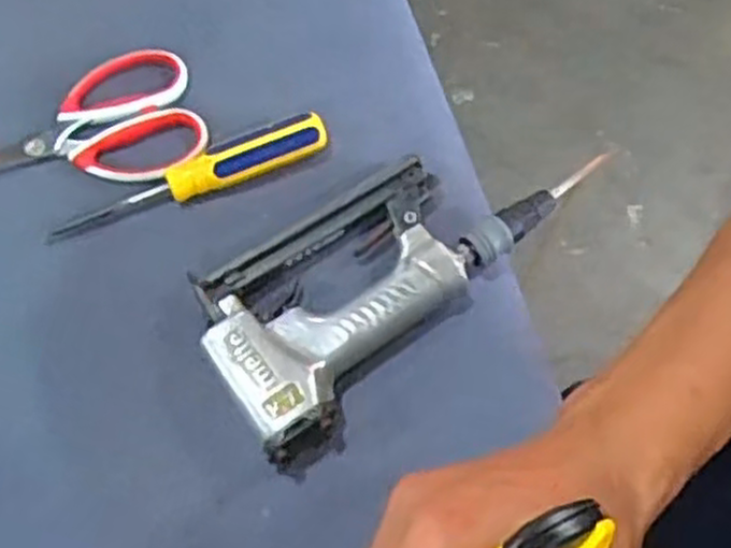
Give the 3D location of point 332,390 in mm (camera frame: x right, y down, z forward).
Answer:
(-20, 72, 534)

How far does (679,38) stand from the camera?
5.026 feet

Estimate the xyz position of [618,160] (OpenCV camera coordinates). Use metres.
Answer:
(0.427, -0.191, 1.455)

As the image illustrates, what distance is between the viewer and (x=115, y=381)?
0.557m

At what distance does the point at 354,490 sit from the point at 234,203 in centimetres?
21.2

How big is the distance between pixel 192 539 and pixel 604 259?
1.026 meters

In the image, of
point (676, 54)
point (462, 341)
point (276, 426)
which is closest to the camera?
point (276, 426)

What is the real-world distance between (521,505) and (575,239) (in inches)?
46.56

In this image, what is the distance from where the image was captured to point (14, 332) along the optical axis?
1.842ft

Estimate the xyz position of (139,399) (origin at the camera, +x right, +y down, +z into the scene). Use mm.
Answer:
(-145, 80, 555)

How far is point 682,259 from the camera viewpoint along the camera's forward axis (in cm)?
139.0

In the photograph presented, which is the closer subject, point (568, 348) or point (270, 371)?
point (270, 371)

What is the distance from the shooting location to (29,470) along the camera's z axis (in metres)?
0.527

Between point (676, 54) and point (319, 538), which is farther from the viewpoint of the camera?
point (676, 54)

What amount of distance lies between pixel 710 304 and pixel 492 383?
0.903 feet

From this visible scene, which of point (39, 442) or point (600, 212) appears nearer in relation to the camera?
point (39, 442)

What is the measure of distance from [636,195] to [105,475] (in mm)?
1113

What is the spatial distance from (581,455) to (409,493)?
0.202 ft

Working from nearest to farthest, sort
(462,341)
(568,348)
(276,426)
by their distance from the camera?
1. (276,426)
2. (462,341)
3. (568,348)

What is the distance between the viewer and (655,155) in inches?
57.09

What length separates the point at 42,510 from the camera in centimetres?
52.1

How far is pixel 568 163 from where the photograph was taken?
4.593 ft

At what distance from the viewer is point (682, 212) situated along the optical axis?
1.418m
